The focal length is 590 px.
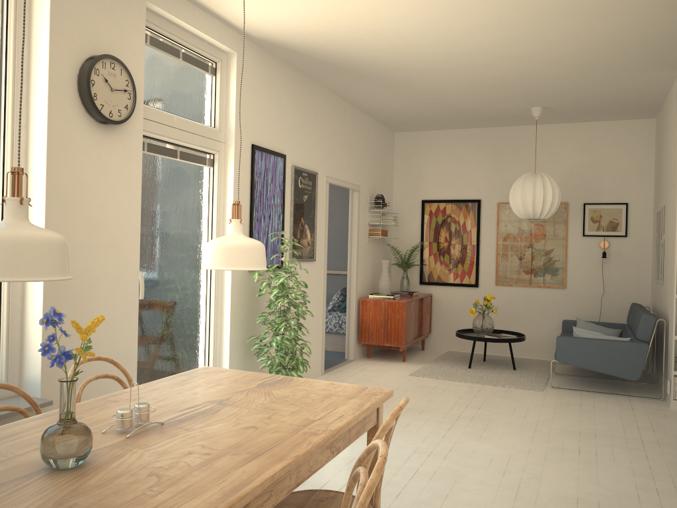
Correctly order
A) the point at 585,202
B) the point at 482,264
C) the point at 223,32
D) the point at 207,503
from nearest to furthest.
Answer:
the point at 207,503 < the point at 223,32 < the point at 585,202 < the point at 482,264

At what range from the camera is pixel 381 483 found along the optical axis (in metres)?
2.03

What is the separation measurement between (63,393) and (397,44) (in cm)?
387

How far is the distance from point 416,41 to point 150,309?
2775 mm

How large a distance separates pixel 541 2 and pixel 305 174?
8.29 ft

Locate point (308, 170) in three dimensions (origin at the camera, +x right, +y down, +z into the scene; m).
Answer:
(-0.28, -0.74, 5.53)

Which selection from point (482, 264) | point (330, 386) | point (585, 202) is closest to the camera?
point (330, 386)

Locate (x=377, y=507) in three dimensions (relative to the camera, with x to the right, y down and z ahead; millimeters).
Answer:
(133, 882, 2010)

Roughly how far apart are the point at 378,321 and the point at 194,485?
5.47 metres

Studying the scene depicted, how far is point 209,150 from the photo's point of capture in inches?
168

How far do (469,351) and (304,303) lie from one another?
146 inches

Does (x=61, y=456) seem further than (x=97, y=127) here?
No

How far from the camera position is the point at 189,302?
4137mm

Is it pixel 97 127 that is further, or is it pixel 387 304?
pixel 387 304

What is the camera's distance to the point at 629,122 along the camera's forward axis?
6.90 meters

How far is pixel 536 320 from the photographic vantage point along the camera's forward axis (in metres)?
7.29

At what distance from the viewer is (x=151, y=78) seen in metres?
3.73

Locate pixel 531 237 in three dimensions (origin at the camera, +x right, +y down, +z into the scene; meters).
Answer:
(2.40, -0.15, 7.31)

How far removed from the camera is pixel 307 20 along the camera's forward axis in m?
4.13

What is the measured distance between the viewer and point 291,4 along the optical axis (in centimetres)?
387

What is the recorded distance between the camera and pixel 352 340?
22.2 ft

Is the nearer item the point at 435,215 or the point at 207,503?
the point at 207,503

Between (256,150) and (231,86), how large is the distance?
526 millimetres
